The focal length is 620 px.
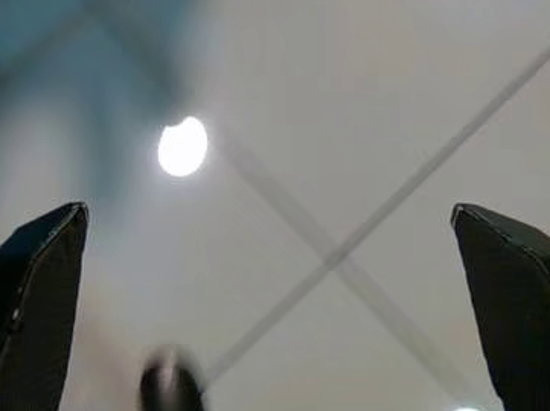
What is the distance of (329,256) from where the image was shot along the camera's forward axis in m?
0.71

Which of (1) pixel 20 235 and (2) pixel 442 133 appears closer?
(1) pixel 20 235

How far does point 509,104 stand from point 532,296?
0.73m

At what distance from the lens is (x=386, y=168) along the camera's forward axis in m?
0.73

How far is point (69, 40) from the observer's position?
0.76m

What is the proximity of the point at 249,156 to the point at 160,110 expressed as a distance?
0.13 m

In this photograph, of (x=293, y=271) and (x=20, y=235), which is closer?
(x=20, y=235)

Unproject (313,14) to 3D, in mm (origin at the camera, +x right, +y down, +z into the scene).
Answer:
(50, -246, 774)

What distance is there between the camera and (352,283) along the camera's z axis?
2.297 ft

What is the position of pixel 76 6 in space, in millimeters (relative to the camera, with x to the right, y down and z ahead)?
(-261, -262, 769)

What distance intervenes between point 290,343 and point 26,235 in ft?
1.99

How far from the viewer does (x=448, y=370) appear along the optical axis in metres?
0.69

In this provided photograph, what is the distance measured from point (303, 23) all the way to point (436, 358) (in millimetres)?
425

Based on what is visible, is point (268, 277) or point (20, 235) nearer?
point (20, 235)

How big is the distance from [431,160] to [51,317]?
2.262ft

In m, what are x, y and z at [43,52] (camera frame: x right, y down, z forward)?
(-0.303, -0.199, 0.762)

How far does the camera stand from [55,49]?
762mm

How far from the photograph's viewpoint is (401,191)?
72.5 cm

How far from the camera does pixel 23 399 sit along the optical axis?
0.258ft

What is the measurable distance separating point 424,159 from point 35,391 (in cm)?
69.4

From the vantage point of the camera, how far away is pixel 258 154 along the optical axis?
2.382 ft
